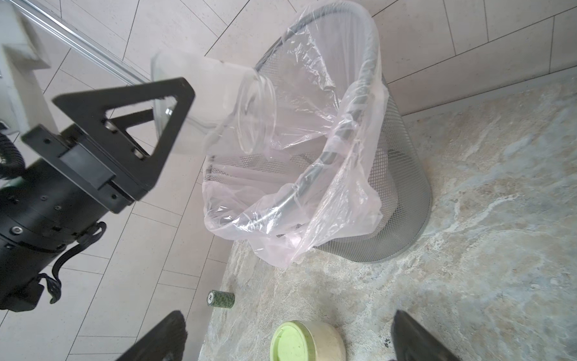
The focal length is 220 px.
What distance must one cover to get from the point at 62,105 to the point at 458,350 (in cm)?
46.2

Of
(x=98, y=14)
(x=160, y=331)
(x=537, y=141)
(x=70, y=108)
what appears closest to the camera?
(x=160, y=331)

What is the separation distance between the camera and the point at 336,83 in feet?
0.929

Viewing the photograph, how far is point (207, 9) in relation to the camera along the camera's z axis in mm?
402

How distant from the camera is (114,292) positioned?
0.557 m

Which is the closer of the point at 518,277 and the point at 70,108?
the point at 70,108

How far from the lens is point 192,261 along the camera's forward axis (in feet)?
2.274

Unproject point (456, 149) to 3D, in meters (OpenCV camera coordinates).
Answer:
(0.279, -0.046, 0.369)

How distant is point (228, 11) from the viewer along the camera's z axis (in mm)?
395

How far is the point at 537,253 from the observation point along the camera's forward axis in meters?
0.260

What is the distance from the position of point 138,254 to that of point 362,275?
0.607 metres

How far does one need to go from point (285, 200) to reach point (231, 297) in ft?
1.802

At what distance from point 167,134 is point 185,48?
0.399 metres

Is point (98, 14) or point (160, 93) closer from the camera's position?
point (160, 93)

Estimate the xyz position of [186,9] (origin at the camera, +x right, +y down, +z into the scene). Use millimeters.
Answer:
(-188, -289, 414)

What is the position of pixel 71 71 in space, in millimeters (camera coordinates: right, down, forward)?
(-533, -248, 539)

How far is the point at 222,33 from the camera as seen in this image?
0.437m

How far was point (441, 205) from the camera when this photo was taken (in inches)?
13.78

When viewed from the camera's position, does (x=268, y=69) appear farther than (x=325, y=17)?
Yes

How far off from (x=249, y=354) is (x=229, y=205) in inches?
16.83

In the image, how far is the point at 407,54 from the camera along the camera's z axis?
377 millimetres

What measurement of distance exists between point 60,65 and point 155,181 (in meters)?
0.611

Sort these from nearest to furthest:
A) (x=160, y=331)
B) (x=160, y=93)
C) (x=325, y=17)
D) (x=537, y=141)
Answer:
(x=160, y=331), (x=160, y=93), (x=325, y=17), (x=537, y=141)
